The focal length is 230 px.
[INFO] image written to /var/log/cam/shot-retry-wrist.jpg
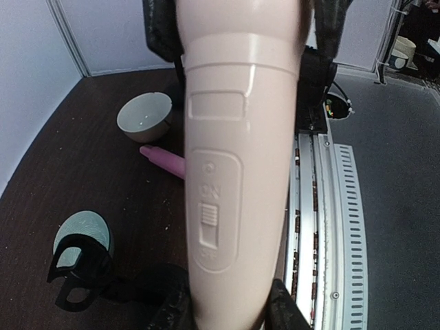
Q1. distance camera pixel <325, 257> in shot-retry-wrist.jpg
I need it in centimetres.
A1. 30.3 cm

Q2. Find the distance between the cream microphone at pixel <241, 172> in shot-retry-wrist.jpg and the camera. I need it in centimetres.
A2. 5.8 cm

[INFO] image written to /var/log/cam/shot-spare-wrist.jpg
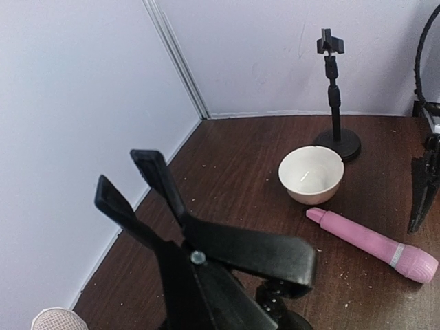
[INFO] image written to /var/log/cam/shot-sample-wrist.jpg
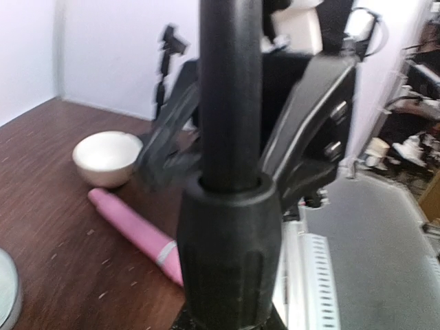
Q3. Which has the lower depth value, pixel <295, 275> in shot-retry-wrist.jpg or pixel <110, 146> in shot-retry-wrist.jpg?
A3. pixel <295, 275> in shot-retry-wrist.jpg

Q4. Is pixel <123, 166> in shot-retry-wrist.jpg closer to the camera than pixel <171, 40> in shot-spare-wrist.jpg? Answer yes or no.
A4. yes

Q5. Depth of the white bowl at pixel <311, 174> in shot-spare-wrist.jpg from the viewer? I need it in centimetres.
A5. 42.2 cm

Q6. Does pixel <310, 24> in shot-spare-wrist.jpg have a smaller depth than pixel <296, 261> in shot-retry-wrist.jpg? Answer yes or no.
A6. no

